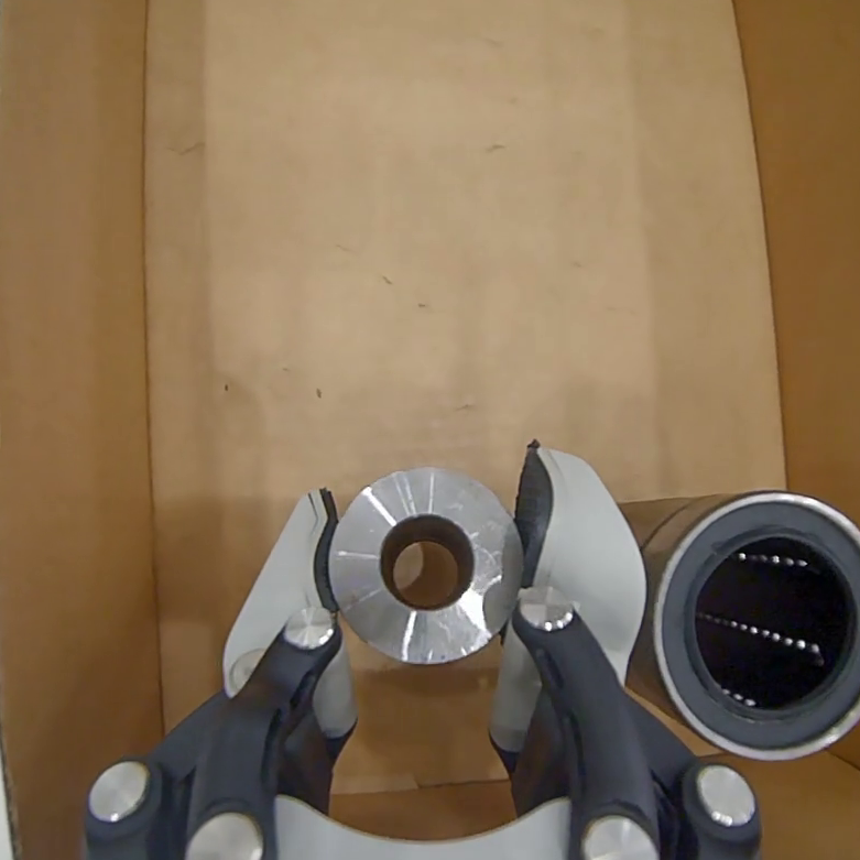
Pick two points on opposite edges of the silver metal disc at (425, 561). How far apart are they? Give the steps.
True span ≈ 4.1 cm
Edges: (425, 467), (425, 663)
Apparent span = 663 − 467 = 196 px
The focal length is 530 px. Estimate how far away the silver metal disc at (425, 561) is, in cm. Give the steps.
Distance from the camera = focal length × true span ÷ apparent span = 530 × 4.1 ÷ 196 = 11.1 cm
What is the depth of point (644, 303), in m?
0.17
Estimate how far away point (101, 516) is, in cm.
12.7
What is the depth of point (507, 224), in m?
0.17
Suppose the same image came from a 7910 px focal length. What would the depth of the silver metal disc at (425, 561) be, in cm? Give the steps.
Distance from the camera = focal length × true span ÷ apparent span = 7910 × 4.1 ÷ 196 = 165.5 cm
